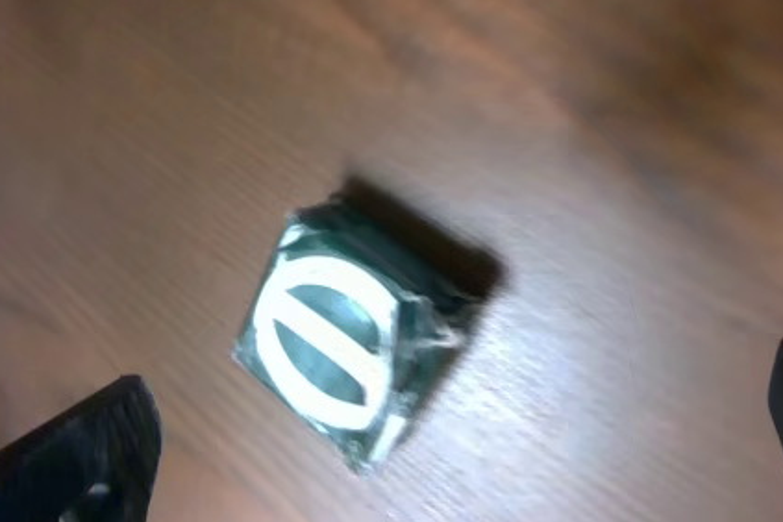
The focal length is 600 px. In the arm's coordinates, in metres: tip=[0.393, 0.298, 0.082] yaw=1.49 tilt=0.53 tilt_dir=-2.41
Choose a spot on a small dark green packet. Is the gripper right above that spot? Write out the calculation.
Small dark green packet: pixel (352, 337)
Going straight down, the gripper lands at: (563, 288)
Error right in the image ≈ -0.054 m
Error up in the image ≈ -0.013 m
Image right, in the arm's axes = (cos(yaw), sin(yaw)) = (cos(1.49), sin(1.49)) = (0.081, 0.997)
Image up, in the arm's axes = (-sin(yaw), cos(yaw)) = (-0.997, 0.081)
Move = error right * image right + error up * image up = -0.054 * (0.081, 0.997) + (-0.013) * (-0.997, 0.081) = (0.009, -0.055) m
Goal = tip + move = (0.393, 0.298) + (0.009, -0.055) = (0.402, 0.243) m
Length of the move = sqrt(0.009^2 + (-0.055)^2) = 0.056 m
Lined up (within 0.02 m)? 0.056 >= 0.02, so no
